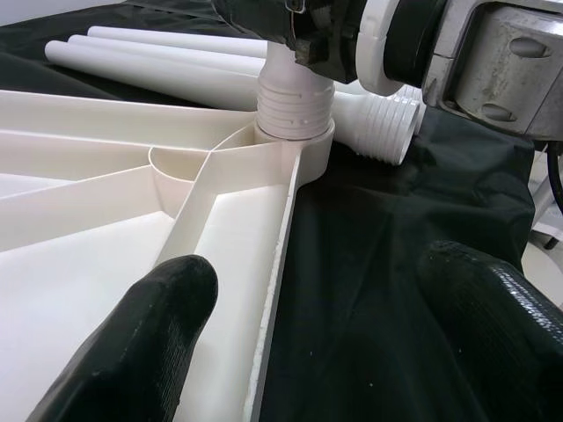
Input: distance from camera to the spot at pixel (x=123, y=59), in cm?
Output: About 33.4 cm
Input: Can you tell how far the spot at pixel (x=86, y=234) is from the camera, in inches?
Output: About 7.8 in
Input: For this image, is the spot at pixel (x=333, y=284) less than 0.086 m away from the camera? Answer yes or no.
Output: No
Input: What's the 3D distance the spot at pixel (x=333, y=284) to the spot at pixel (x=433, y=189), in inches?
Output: About 4.5 in
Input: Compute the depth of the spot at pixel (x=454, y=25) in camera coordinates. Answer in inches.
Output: About 5.1 in
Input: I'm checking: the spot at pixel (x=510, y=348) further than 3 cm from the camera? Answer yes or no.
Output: Yes
